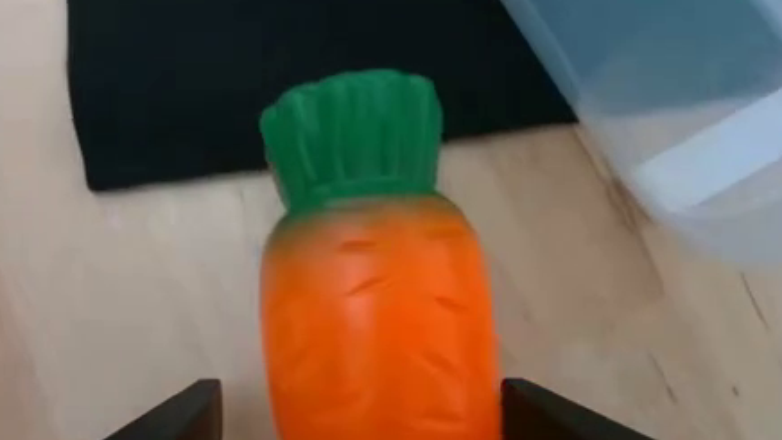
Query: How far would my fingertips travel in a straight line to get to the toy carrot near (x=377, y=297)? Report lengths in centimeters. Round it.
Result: 3
